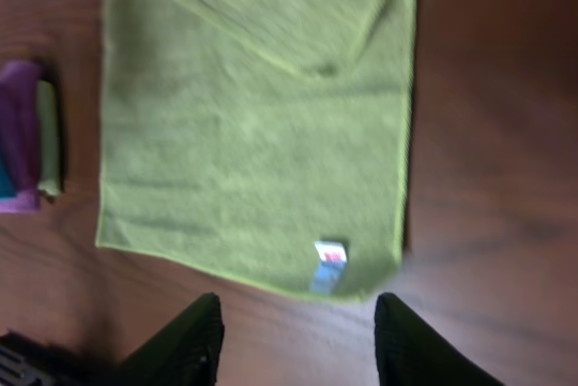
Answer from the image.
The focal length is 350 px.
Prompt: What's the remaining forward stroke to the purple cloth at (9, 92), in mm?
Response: 307 millimetres along the approach axis.

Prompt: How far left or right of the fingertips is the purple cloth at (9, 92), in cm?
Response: Roughly 31.0 centimetres to the left.

